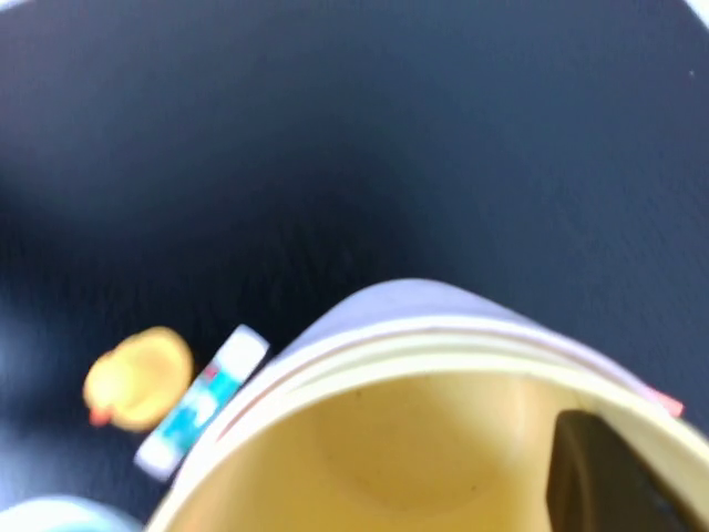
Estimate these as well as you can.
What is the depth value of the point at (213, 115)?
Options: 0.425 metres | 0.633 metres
0.425 metres
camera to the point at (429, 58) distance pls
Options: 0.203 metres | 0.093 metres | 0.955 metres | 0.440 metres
0.440 metres
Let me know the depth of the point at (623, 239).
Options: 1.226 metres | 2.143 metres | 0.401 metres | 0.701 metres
0.401 metres
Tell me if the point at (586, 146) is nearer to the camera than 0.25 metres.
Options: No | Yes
No
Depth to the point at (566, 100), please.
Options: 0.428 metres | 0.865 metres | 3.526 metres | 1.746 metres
0.428 metres
